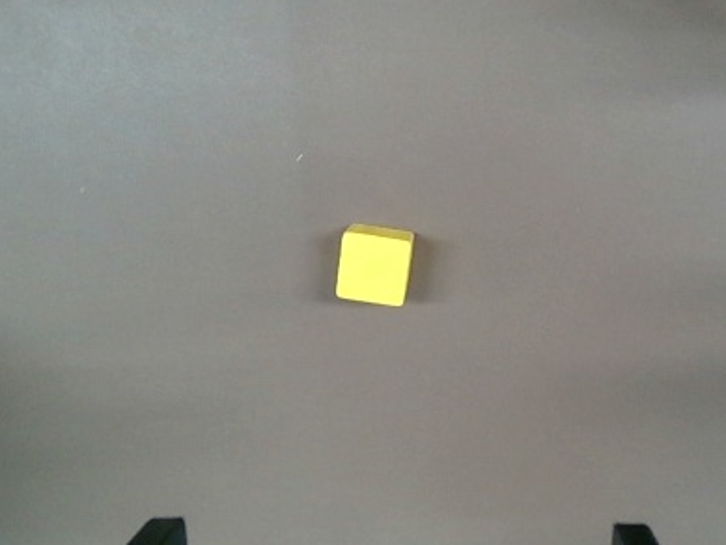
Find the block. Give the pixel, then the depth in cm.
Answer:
(376,264), 52.9 cm

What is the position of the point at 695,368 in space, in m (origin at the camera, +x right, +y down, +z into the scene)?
(0.271, 0.079, 0.561)

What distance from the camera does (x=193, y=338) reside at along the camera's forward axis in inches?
23.89

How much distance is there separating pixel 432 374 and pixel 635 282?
18.0cm

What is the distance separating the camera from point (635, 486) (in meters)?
0.59

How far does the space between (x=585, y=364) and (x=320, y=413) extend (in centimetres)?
22.2

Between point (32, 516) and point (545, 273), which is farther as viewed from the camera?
point (32, 516)

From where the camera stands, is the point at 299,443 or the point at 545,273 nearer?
the point at 545,273

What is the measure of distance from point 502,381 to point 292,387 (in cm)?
17.3

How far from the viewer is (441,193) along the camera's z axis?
1.832 feet

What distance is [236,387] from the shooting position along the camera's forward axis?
0.61m

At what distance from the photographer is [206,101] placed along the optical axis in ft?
1.86

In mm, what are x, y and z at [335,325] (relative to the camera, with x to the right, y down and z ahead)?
(-21, 43, 590)

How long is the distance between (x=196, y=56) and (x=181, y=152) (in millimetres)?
72

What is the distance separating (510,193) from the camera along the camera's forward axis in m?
0.55

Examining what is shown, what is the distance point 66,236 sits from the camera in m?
0.60

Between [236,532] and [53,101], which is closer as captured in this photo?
[53,101]

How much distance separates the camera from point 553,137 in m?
0.54
